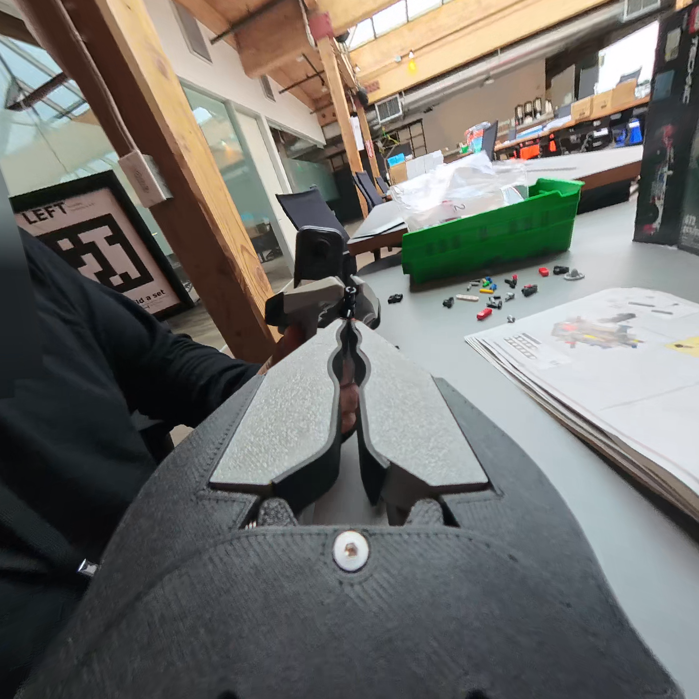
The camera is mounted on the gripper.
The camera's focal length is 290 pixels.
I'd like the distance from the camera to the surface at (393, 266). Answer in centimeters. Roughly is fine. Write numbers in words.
Seventy-seven centimetres
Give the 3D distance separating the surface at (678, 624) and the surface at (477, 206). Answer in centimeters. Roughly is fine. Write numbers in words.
Sixty-two centimetres
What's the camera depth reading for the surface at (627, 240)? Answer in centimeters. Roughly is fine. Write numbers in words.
Forty-seven centimetres
